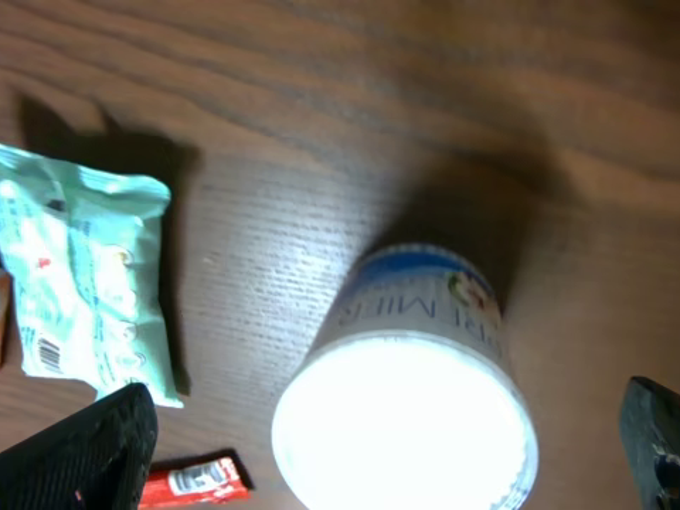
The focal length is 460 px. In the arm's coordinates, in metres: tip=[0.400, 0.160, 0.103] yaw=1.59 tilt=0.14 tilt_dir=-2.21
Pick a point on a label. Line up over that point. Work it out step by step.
Label: at (414, 291)
Spot straight below the gripper: (395, 329)
Gap right in the picture ~ 0.005 m
Gap up in the picture ~ 0.001 m
Picture right, in the arm's axes = (cos(yaw), sin(yaw)) = (cos(1.59), sin(1.59)) = (-0.019, 1.000)
Picture up, in the arm's axes = (-sin(yaw), cos(yaw)) = (-1.000, -0.019)
Move = gap right * picture right + gap up * picture up = 0.005 * (-0.019, 1.000) + 0.001 * (-1.000, -0.019) = (-0.001, 0.005) m
Goal = tip + move = (0.400, 0.160) + (-0.001, 0.005) = (0.399, 0.165) m
Distance to move = sqrt((-0.001)**2 + 0.005**2) = 0.005 m
Lined up before moving (within 0.02 m)? 0.005 < 0.02, so yes
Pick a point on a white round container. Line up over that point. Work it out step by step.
White round container: at (404, 431)
Spot straight below the gripper: (395, 329)
Gap right in the picture ~ 0.004 m
Gap up in the picture ~ -0.030 m
Picture right, in the arm's axes = (cos(yaw), sin(yaw)) = (cos(1.59), sin(1.59)) = (-0.019, 1.000)
Picture up, in the arm's axes = (-sin(yaw), cos(yaw)) = (-1.000, -0.019)
Move = gap right * picture right + gap up * picture up = 0.004 * (-0.019, 1.000) + (-0.030) * (-1.000, -0.019) = (0.030, 0.005) m
Goal = tip + move = (0.400, 0.160) + (0.030, 0.005) = (0.430, 0.165) m
Distance to move = sqrt(0.030**2 + 0.005**2) = 0.030 m
Lined up before moving (within 0.02 m)? 0.030 >= 0.02, so no
